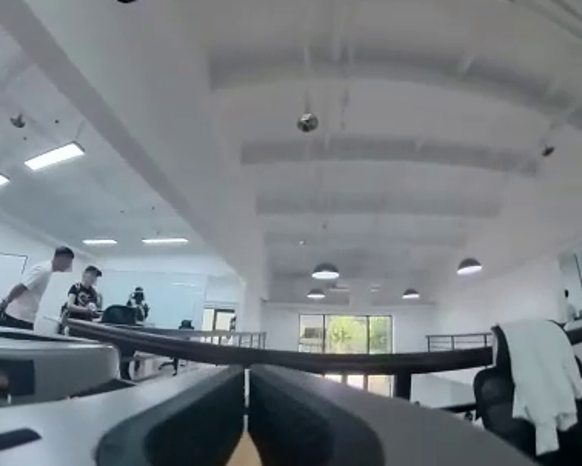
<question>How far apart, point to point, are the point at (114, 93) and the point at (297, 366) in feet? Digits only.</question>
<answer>5.7</answer>
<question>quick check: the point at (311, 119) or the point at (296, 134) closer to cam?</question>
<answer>point at (311, 119)</answer>
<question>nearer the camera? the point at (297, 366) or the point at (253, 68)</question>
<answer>point at (297, 366)</answer>
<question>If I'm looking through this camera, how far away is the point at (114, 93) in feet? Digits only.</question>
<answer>3.4</answer>
